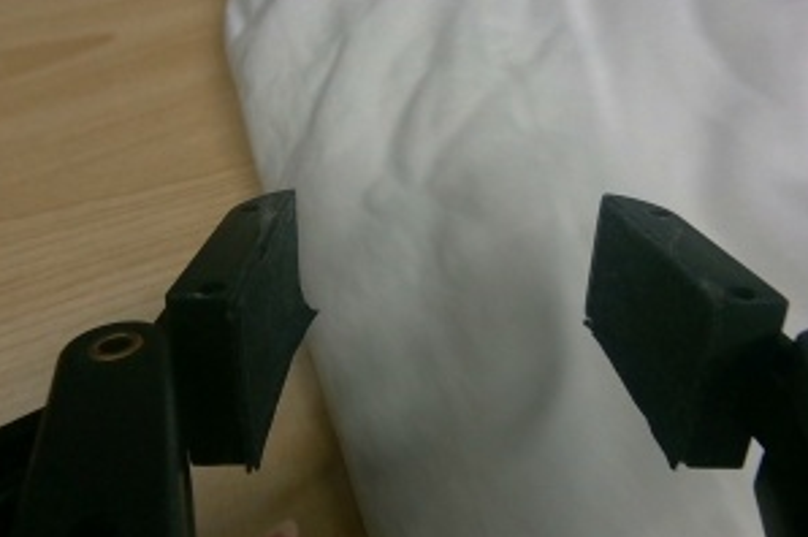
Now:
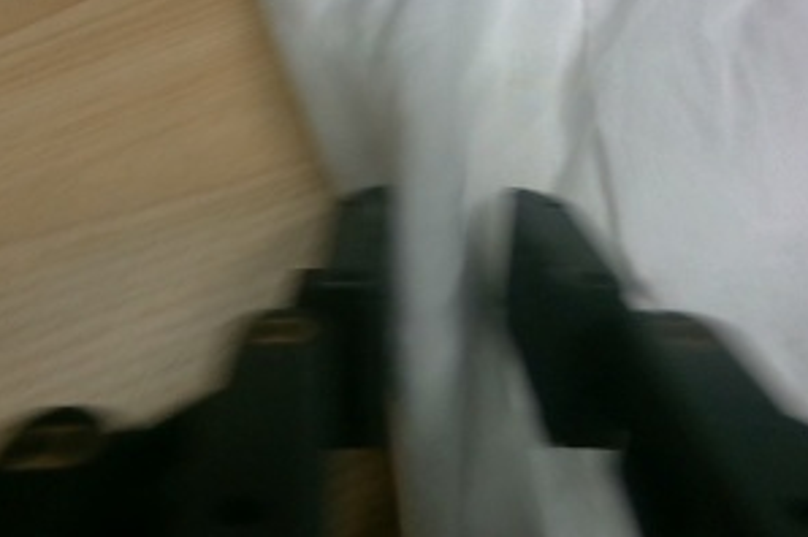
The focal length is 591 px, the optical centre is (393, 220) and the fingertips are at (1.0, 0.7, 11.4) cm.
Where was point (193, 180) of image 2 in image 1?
[173, 173]
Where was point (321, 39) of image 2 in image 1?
[267, 104]
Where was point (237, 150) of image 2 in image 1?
[206, 154]
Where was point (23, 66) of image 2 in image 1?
[45, 91]
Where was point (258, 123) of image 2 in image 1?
[223, 136]
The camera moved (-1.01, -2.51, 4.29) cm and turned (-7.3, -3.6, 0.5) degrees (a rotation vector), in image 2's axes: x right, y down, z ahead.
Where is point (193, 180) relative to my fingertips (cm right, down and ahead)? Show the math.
Same point in image 1: (173, 173)
Lens distortion: small
With the camera's turn undone = (173, 173) rotated by (7.3, 3.6, -0.5) degrees = (210, 100)
Disparity in y = 100 − 180 = -80 px
Pixels from centre = 100 − 220 = -120 px
Depth = (focal length × move down − pixels from centre × move ahead) / disparity = (591 × (-2.51) − (-120) × 4.29) / (-80) = (-1483.41 − (-514.8)) / (-80) = -968.61 / (-80) = 12.1 cm
Right of the camera = (x − centre x) × depth / focal length = (193 − 393) × 12.1 / 591 = -4.1 cm
Down from the camera = (y − centre y) × depth / focal length = (180 − 220) × 12.1 / 591 = -0.8 cm
From the fingertips = (right, down, depth) − fingertips = (-4.1, -0.8, 12.1) − (1.0, 0.7, 11.4) = (-5.1, -1.5, 0.7) cm
Between the fingers? no
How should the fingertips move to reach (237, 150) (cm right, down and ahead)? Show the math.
Same point in image 1: (206, 154)
Lens distortion: small
With the camera's turn undone = (206, 154) rotated by (7.3, 3.6, -0.5) degrees = (242, 80)
Disparity in y = 80 − 150 = -70 px
Pixels from centre = 80 − 220 = -140 px
Depth = (focal length × move down − pixels from centre × move ahead) / disparity = (591 × (-2.51) − (-140) × 4.29) / (-70) = (-1483.41 − (-600.6)) / (-70) = -882.81 / (-70) = 12.6 cm
Right of the camera = (x − centre x) × depth / focal length = (237 − 393) × 12.6 / 591 = -3.3 cm
Down from the camera = (y − centre y) × depth / focal length = (150 − 220) × 12.6 / 591 = -1.5 cm
From the fingertips = (right, down, depth) − fingertips = (-3.3, -1.5, 12.6) − (1.0, 0.7, 11.4) = (-4.3, -2.2, 1.2) cm
Between the fingers? no
